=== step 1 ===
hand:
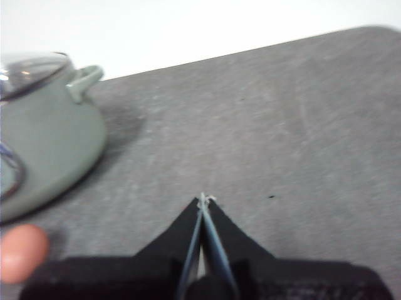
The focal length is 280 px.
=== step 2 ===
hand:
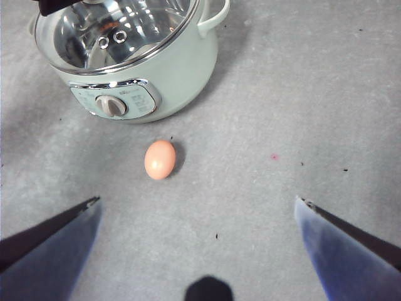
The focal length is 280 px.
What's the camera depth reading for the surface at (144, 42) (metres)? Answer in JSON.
{"answer_m": 0.487}
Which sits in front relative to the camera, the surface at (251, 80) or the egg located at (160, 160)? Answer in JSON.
{"answer": "egg located at (160, 160)"}
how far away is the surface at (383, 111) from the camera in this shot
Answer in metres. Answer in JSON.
{"answer_m": 0.382}
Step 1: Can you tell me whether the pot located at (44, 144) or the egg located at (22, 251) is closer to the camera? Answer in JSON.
{"answer": "egg"}
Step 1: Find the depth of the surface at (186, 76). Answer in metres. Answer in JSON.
{"answer_m": 0.640}
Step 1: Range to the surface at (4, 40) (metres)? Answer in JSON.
{"answer_m": 0.681}
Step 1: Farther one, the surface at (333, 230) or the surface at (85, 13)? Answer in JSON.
{"answer": "surface at (85, 13)"}
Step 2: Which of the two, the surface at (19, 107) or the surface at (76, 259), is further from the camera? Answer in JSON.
{"answer": "surface at (19, 107)"}
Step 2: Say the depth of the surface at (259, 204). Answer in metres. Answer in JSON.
{"answer_m": 0.365}
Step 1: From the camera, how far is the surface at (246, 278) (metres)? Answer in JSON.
{"answer_m": 0.061}
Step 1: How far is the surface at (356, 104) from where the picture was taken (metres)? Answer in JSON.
{"answer_m": 0.395}
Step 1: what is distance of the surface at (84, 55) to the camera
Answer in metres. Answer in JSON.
{"answer_m": 0.706}
